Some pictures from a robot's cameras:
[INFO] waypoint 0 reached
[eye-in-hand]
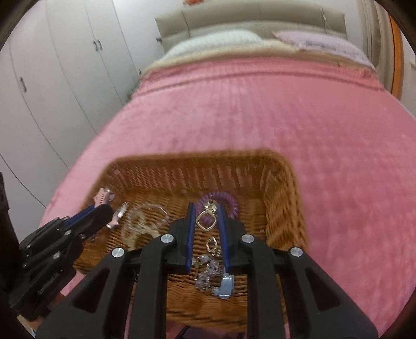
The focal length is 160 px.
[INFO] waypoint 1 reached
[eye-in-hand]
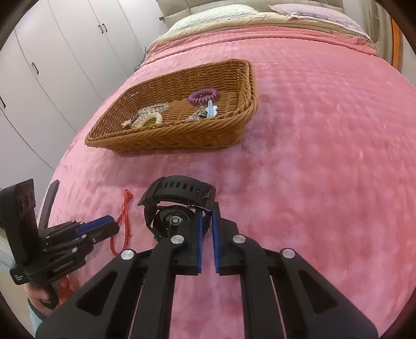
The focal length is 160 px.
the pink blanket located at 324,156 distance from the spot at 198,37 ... 1026 mm
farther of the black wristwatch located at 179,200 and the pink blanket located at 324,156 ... the pink blanket
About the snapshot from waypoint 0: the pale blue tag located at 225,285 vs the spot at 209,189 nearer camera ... the pale blue tag located at 225,285
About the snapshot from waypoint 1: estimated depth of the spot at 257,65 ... 337 mm
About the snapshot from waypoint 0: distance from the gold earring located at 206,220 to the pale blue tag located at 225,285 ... 80 mm
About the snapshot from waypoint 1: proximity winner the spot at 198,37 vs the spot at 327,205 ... the spot at 327,205
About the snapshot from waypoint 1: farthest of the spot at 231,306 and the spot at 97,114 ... the spot at 97,114
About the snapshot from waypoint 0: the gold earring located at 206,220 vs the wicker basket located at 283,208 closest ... the wicker basket
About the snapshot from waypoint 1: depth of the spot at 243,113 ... 139 mm
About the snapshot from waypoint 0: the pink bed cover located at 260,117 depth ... 351 mm
